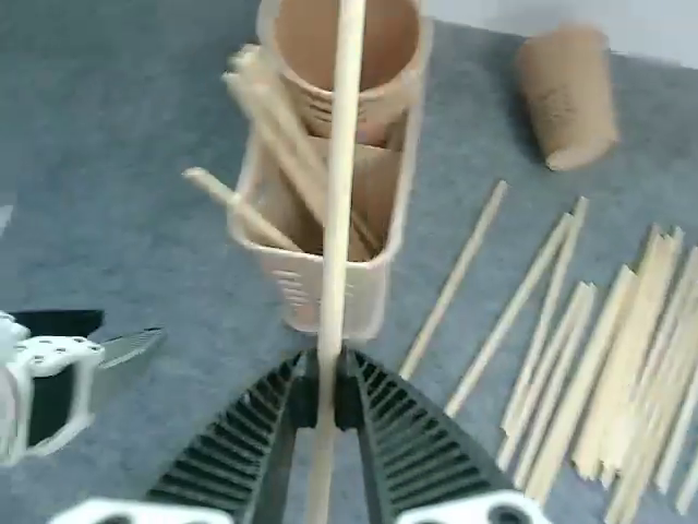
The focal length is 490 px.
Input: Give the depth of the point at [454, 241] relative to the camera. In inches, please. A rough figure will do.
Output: 15in.
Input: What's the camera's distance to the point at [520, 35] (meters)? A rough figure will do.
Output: Close to 0.45m.
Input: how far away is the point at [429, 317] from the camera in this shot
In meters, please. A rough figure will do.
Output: The camera is 0.37m from the point at [429, 317].
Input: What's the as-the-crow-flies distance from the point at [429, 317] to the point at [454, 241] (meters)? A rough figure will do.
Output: Just about 0.07m.
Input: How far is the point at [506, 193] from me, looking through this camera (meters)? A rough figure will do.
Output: Depth: 0.40m.
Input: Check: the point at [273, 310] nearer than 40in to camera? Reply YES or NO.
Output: YES
